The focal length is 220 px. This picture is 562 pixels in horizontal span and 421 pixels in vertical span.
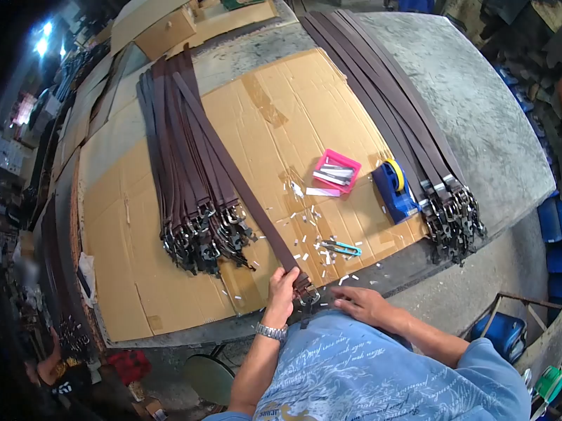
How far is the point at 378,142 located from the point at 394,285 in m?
0.404

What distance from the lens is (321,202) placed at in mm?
560

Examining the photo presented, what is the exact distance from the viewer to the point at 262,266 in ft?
1.829

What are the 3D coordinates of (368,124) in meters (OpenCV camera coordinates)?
(0.252, -0.259, 0.566)

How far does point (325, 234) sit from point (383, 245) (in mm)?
156

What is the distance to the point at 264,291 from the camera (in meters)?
0.545

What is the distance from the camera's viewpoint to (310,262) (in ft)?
1.766

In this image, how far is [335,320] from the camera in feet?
1.274

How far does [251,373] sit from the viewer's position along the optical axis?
32.6 cm

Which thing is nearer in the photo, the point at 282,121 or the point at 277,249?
the point at 277,249

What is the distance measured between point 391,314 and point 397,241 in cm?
22.7

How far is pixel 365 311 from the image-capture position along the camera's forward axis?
0.358 metres

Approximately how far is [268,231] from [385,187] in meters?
0.323

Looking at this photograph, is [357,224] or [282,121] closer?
[357,224]

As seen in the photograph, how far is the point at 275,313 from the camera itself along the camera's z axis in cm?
41.2

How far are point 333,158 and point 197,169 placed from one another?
1.331ft

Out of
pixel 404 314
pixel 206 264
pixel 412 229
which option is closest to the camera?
pixel 404 314

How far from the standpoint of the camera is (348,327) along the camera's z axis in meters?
0.349

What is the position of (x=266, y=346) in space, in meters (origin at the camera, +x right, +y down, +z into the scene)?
(-0.038, 0.269, 0.368)

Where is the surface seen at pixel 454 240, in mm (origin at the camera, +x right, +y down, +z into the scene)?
(471, 82, 450)

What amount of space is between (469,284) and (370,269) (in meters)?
1.204

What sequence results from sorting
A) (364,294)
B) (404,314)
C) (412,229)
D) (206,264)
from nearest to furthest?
(404,314) → (364,294) → (412,229) → (206,264)

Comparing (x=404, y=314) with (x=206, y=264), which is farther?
(x=206, y=264)
